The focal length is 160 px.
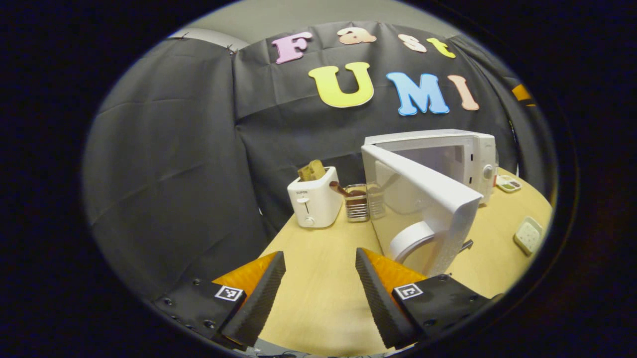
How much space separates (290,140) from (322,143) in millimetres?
175

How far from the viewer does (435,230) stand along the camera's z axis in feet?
0.349

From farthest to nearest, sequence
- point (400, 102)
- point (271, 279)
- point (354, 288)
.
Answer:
point (400, 102) → point (354, 288) → point (271, 279)

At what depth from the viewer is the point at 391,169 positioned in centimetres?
21.1

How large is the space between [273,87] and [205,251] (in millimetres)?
1077

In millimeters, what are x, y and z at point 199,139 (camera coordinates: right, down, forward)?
(-570, -230, 587)

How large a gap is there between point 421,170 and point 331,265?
0.331 metres

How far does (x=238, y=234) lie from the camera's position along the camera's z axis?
72.6cm

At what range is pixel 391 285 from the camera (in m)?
0.074

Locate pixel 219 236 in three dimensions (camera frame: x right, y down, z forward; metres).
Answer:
(-0.482, 0.308, 0.624)

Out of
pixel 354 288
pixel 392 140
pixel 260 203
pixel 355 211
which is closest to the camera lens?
pixel 354 288

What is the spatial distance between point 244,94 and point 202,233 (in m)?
0.920

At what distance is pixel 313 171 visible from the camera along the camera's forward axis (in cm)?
55.3

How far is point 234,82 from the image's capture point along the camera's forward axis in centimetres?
75.5

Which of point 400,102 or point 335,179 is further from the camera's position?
point 400,102

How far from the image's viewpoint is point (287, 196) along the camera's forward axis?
3.041 feet

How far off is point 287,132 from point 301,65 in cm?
52.5

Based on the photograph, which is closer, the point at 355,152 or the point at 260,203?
the point at 355,152

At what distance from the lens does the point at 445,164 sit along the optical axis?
373 mm

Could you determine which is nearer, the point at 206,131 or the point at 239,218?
the point at 206,131

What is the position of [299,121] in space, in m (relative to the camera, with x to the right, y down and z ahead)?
(-0.098, -0.368, 0.801)

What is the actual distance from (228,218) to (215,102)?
729 mm

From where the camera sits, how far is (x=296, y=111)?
2.586 feet
